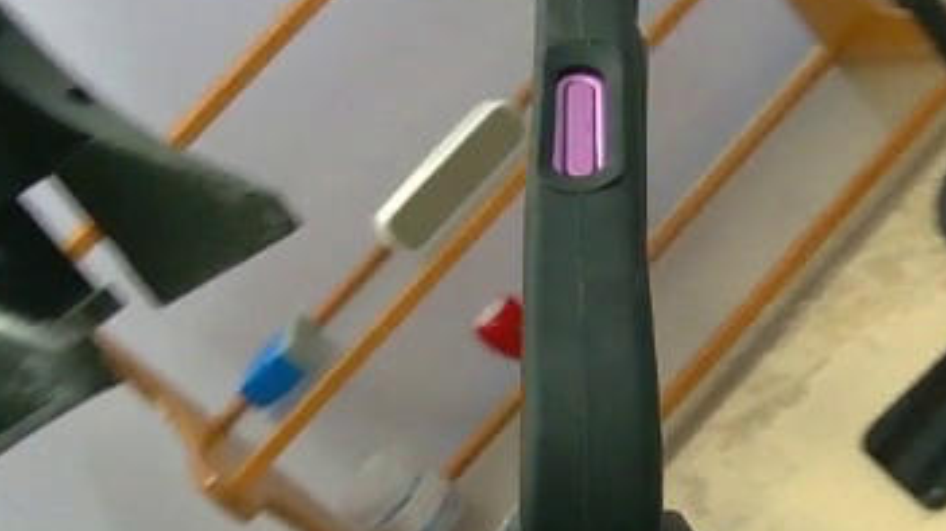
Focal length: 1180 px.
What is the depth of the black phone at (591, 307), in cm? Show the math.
True size ~ 1.2 cm
Edge pixels: (525, 306), (651, 308)
Size in the image = sqrt((651 - 525)**2 + (308 - 306)**2) = 126 px
Depth = focal length * true size / size in the image = 1180 * 1.2 / 126 = 11.2 cm
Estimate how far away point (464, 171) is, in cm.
66.4
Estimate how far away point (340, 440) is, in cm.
82.1
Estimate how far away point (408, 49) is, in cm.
81.0
